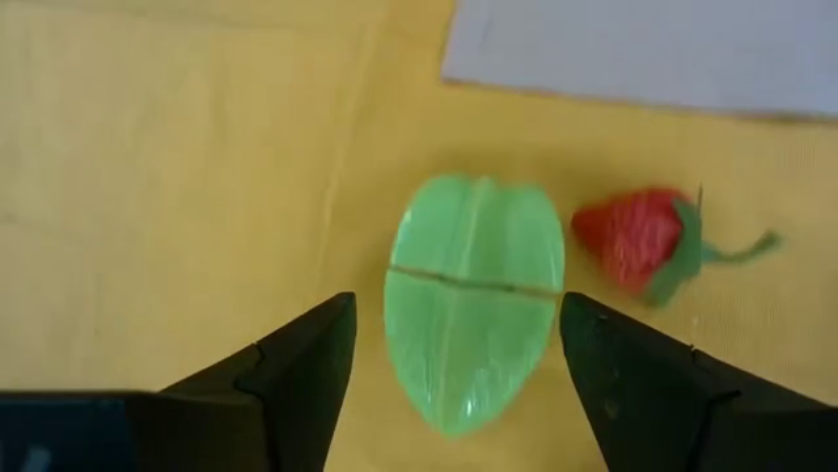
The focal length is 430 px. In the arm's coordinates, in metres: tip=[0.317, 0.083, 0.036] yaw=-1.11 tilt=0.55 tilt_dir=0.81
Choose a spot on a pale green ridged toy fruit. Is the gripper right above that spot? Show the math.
Pale green ridged toy fruit: at (474, 312)
Where the gripper would land: (463, 314)
Error right in the picture ~ 0.002 m
Error up in the picture ~ 0.000 m
Picture right, in the arm's axes = (cos(yaw), sin(yaw)) = (cos(-1.11), sin(-1.11)) = (0.445, -0.896)
Picture up, in the arm's axes = (-sin(yaw), cos(yaw)) = (0.896, 0.445)
Move = error right * picture right + error up * picture up = 0.002 * (0.445, -0.896) + 0.000 * (0.896, 0.445) = (0.001, -0.002) m
Goal = tip + move = (0.317, 0.083) + (0.001, -0.002) = (0.318, 0.081) m
Length of the move = sqrt(0.001**2 + (-0.002)**2) = 0.002 m
Lined up (within 0.02 m)? 0.002 < 0.02, so yes
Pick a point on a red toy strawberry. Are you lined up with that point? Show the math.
Red toy strawberry: at (638, 243)
Where the gripper would land: (463, 314)
Error right in the picture ~ 0.047 m
Error up in the picture ~ 0.019 m
Picture right, in the arm's axes = (cos(yaw), sin(yaw)) = (cos(-1.11), sin(-1.11)) = (0.445, -0.896)
Picture up, in the arm's axes = (-sin(yaw), cos(yaw)) = (0.896, 0.445)
Move = error right * picture right + error up * picture up = 0.047 * (0.445, -0.896) + 0.019 * (0.896, 0.445) = (0.038, -0.034) m
Goal = tip + move = (0.317, 0.083) + (0.038, -0.034) = (0.355, 0.049) m
Length of the move = sqrt(0.038**2 + (-0.034)**2) = 0.051 m
Lined up (within 0.02 m)? 0.051 >= 0.02, so no
